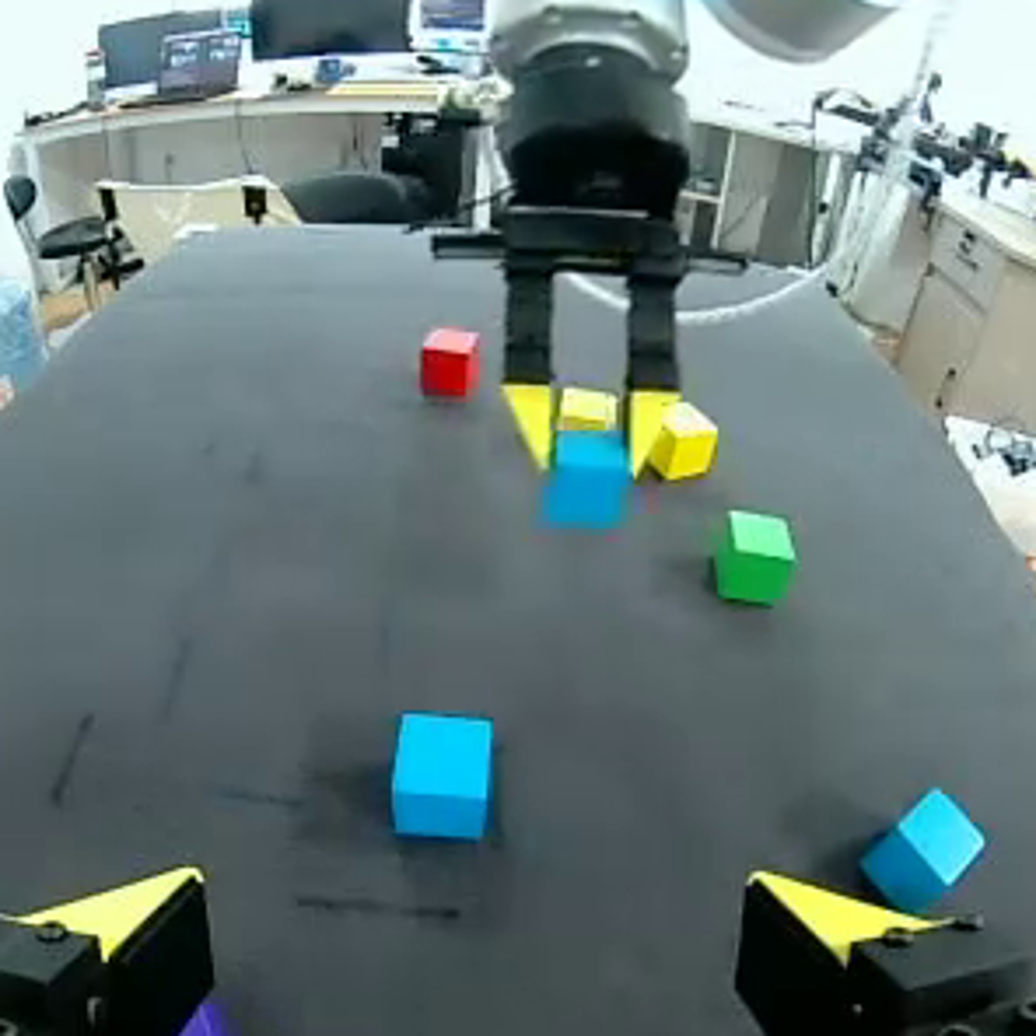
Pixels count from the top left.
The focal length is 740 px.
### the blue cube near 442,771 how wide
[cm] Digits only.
3.0

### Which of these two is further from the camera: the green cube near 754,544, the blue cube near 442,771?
green cube

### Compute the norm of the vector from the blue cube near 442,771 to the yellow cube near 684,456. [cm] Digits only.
24.2

